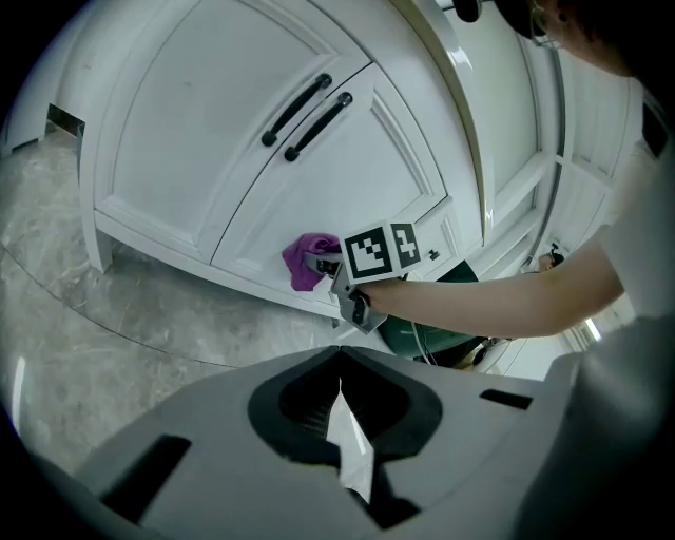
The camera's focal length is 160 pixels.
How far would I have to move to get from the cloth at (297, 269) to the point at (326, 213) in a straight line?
Best guess: 4.7 inches.
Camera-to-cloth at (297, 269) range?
The camera is 11.9 inches from the cloth at (297, 269).
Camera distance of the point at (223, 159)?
It's roughly 6.5 inches from the lens.
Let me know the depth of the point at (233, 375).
I'd say 2.4 inches.
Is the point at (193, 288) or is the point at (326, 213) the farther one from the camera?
My answer is the point at (193, 288).
